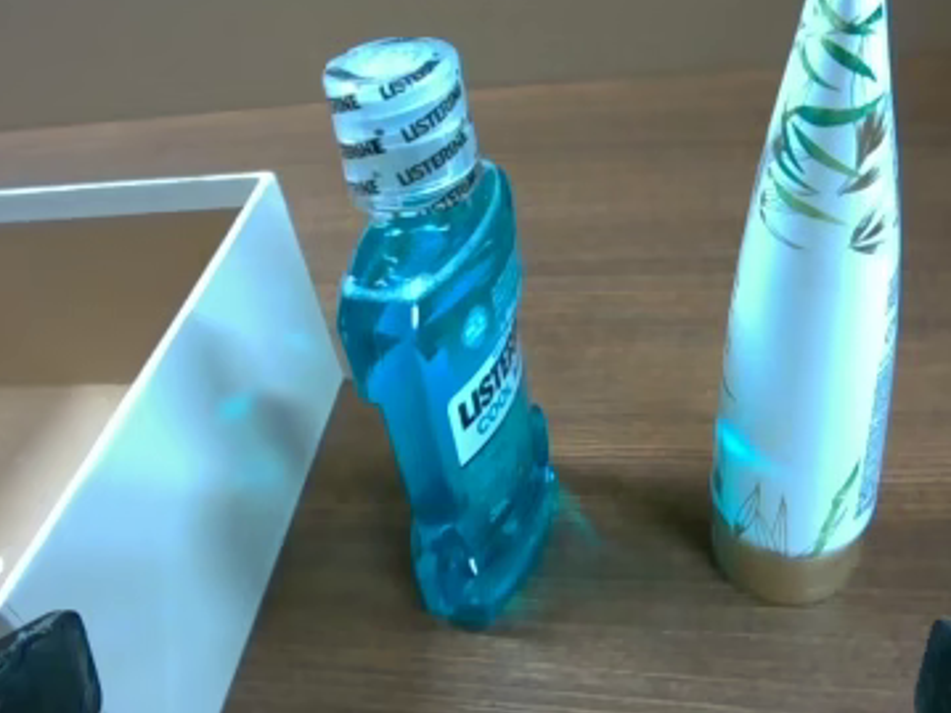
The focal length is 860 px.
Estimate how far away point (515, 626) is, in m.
0.276
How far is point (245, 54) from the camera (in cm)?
60.7
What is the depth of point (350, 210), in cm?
49.6
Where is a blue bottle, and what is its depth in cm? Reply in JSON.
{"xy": [427, 303], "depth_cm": 20.6}
